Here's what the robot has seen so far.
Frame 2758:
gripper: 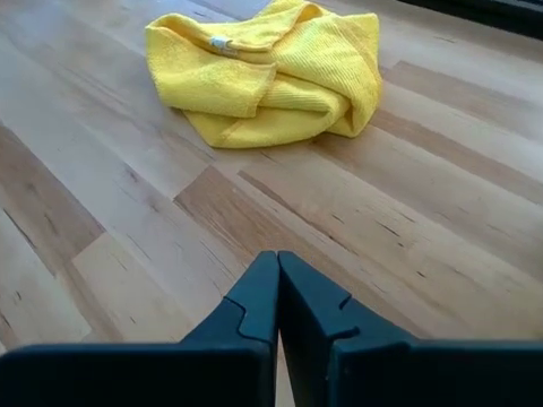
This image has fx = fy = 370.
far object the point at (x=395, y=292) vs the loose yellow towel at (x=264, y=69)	The loose yellow towel at (x=264, y=69)
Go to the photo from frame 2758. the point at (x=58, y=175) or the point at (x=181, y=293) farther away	The point at (x=58, y=175)
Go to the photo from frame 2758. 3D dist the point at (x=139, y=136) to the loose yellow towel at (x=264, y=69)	11.0 centimetres
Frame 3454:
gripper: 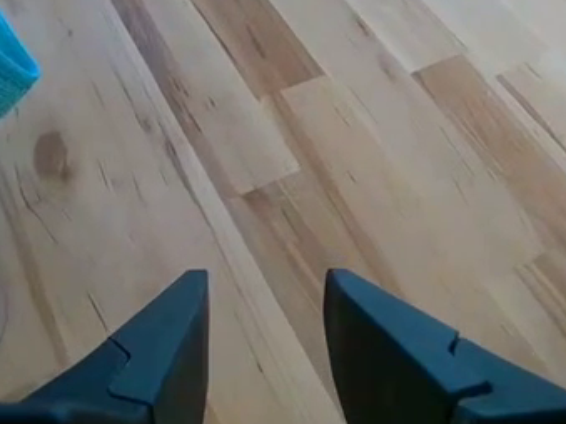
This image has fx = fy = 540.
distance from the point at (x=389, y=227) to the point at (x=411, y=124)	6.6 centimetres
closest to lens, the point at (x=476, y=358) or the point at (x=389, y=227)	The point at (x=476, y=358)
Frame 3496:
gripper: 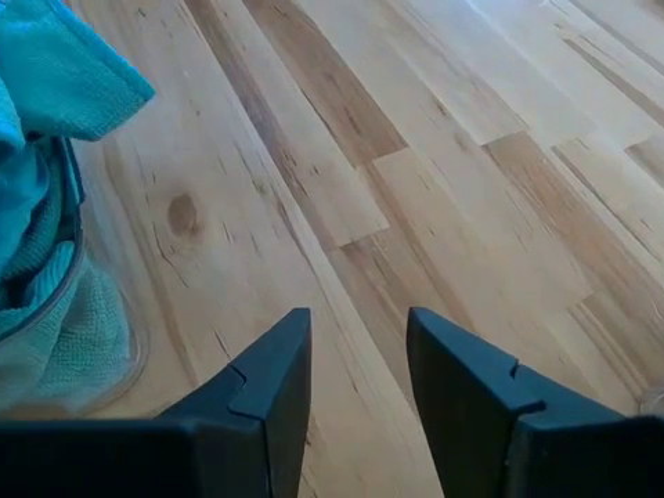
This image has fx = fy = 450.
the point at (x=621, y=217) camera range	28.2 centimetres
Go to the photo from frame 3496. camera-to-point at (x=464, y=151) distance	30.4 centimetres
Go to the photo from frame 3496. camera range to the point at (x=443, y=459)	8.3 centimetres
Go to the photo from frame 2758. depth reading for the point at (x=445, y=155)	24.6 centimetres
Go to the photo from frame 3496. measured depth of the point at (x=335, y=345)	23.1 centimetres
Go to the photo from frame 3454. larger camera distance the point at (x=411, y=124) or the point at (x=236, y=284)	The point at (x=411, y=124)
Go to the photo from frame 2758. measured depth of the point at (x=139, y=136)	28.5 centimetres
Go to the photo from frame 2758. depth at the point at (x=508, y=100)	26.5 centimetres
